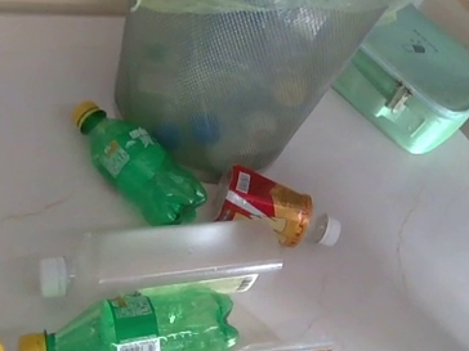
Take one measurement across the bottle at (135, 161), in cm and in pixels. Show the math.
Actual size ≈ 5.7 cm
Endpoints: (113, 184), (156, 141)
Size in pixels = √((156 - 113)² + (184 - 141)²) = 61 px
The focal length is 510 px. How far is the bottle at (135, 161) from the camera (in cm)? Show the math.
Distance from the camera = focal length × actual size / size in pixels = 510 × 5.7 / 61 = 47.7 cm
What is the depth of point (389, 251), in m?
0.592
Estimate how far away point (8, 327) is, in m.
0.389
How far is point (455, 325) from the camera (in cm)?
55.6
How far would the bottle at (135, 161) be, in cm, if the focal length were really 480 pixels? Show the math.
Distance from the camera = focal length × actual size / size in pixels = 480 × 5.7 / 61 = 44.9 cm
